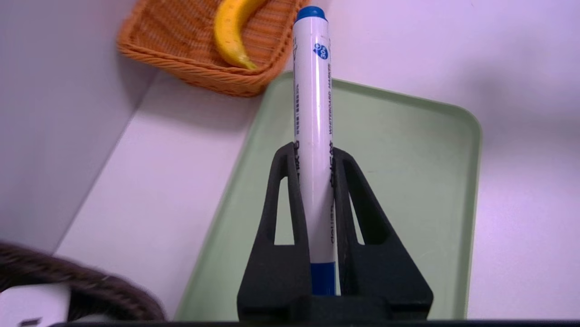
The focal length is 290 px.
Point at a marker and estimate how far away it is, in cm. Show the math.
Pixel: (313, 103)
Opposite edges: (295, 151), (332, 150)
Apparent size = sqrt((332 - 295)^2 + (151 - 150)^2) = 37 px
True size ≈ 1.4 cm
Depth = focal length * true size / apparent size = 290 * 1.4 / 37 = 11.0 cm
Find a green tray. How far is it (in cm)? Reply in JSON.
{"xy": [409, 136], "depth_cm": 35.8}
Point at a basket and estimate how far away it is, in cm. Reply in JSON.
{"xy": [166, 34], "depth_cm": 38.0}
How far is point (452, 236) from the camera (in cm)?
31.0
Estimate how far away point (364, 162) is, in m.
0.348
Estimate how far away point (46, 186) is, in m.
0.301
